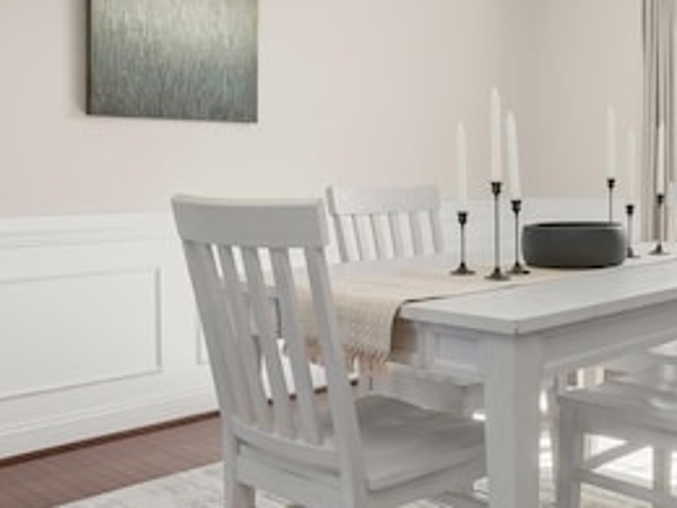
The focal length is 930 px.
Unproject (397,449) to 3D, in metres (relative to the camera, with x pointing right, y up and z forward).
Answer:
(0.14, -0.42, 2.08)

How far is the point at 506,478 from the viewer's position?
6.07 feet

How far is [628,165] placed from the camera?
16.4 ft

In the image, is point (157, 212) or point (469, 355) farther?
point (157, 212)

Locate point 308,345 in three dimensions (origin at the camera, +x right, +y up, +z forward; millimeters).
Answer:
(-59, -207, 2271)

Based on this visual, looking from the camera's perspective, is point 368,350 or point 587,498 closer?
point 368,350

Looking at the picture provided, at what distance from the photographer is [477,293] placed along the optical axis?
6.94 ft

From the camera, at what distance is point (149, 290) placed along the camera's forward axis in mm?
4130

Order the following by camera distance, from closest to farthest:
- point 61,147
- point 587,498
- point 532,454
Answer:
point 532,454 → point 587,498 → point 61,147

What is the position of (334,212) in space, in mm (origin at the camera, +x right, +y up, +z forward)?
(-4, 135, 2989)

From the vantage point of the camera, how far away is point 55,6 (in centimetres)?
378

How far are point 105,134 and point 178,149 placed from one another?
32cm

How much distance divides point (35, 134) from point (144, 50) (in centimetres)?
54

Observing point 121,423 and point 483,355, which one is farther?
point 121,423

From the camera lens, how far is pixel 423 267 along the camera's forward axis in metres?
2.64

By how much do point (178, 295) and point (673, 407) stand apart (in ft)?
8.06

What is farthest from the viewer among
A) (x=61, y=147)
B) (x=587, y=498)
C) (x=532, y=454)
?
(x=61, y=147)

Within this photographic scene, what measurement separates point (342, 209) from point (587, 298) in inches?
46.1

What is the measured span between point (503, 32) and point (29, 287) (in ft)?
9.77

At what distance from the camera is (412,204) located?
322cm

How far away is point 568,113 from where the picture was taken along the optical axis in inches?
212

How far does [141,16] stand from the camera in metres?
3.93

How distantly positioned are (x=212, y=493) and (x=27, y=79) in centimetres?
169
